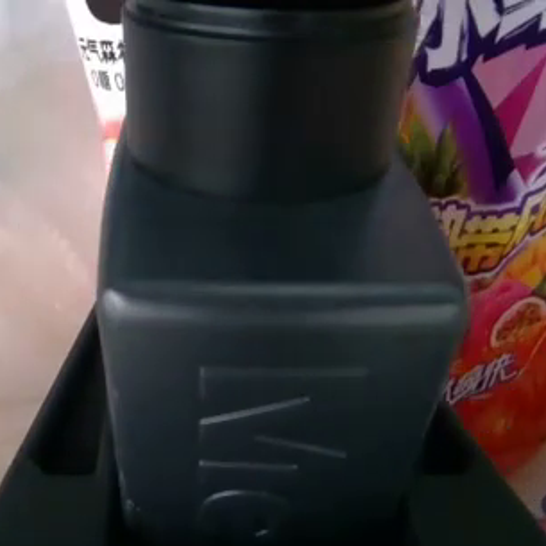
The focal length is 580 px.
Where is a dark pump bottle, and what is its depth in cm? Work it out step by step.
Position in the image: (281, 307)
Opposite edges: (99, 289), (464, 289)
Size in pixels = 464 − 99 = 365 px
Real size ≈ 3.4 cm
Depth = focal length × real size / size in pixels = 580 × 3.4 / 365 = 5.4 cm
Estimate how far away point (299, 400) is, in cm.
5.8
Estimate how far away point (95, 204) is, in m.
0.197
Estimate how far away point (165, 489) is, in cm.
6.8
